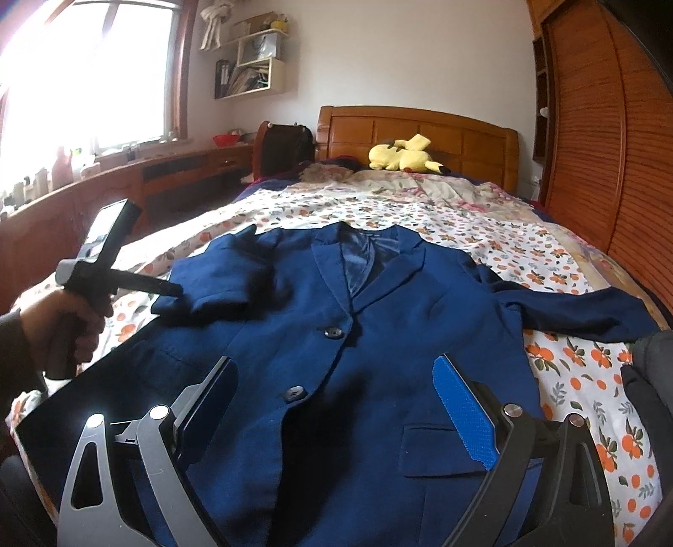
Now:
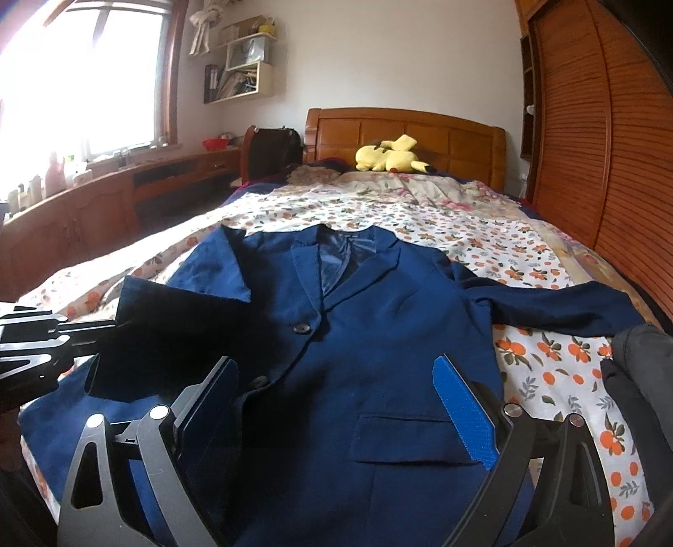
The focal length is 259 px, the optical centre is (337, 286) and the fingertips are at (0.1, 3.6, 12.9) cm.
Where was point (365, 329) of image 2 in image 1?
[399, 334]
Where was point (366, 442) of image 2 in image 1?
[414, 455]
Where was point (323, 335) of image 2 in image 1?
[356, 340]
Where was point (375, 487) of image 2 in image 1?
[426, 503]
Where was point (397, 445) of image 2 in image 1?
[445, 457]
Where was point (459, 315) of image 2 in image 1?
[491, 320]
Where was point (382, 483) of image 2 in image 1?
[433, 498]
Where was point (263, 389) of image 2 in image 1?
[302, 401]
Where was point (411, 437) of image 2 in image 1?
[457, 448]
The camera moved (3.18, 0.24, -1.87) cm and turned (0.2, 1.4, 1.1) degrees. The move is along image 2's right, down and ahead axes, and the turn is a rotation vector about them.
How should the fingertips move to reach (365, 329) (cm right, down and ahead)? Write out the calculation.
In image 1: (399, 334)
Lens distortion: too large to triangulate
Depth by eye ≈ 31.6 cm
Right of the camera = (x − centre x) × depth ÷ focal length = (365 − 337) × 31.6 ÷ 259 = 3.4 cm
Down from the camera = (y − centre y) × depth ÷ focal length = (329 − 286) × 31.6 ÷ 259 = 5.2 cm
From the fingertips = (right, down, depth) − fingertips = (3.4, 5.2, 31.6) − (0.1, 3.6, 12.9) = (3.3, 1.6, 18.7) cm
Between the fingers? no
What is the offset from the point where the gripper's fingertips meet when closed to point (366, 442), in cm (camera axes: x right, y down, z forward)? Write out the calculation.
In image 1: (414, 455)
Lens distortion: too large to triangulate
Depth by eye ≈ 17.0 cm
Right of the camera ≈ 2.2 cm
Down from the camera ≈ 11.8 cm
From the fingertips = (right, down, depth) − fingertips = (2.2, 11.8, 17.0) − (0.1, 3.6, 12.9) = (2.1, 8.2, 4.1) cm
Between the fingers? no
